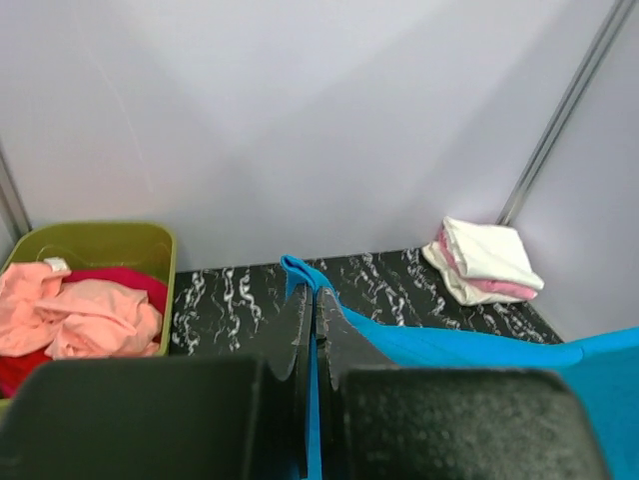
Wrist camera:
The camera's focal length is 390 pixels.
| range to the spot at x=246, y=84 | 692 millimeters |
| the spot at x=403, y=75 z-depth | 773 millimeters |
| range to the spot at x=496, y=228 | 1109 millimeters |
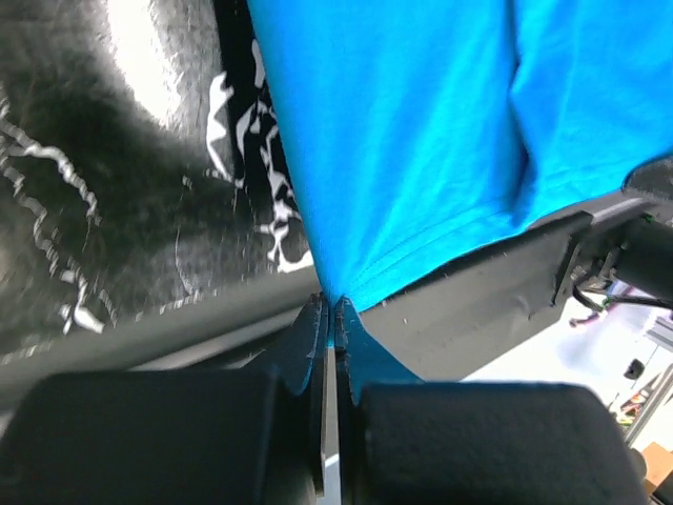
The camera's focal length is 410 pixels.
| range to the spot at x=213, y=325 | 181 millimeters |
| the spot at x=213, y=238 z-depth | 161 millimeters |
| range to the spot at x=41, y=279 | 133 millimeters |
